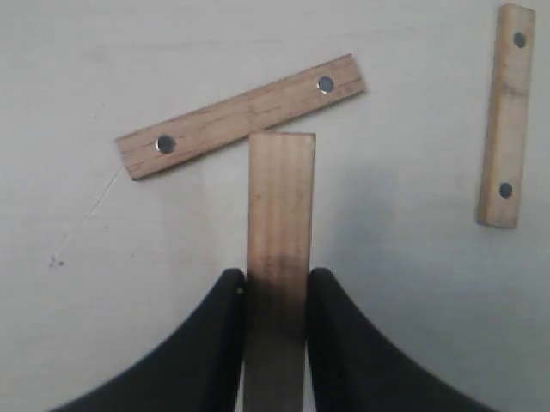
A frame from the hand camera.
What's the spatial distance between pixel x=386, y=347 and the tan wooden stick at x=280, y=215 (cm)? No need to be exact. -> 4 centimeters
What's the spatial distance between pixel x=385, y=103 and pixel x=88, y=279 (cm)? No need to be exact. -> 16 centimeters
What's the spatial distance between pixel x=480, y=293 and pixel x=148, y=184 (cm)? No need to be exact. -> 17 centimeters
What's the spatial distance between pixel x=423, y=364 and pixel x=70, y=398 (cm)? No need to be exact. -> 16 centimeters
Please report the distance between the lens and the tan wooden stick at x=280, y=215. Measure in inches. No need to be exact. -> 4 inches
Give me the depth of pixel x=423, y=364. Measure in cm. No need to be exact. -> 21 centimeters
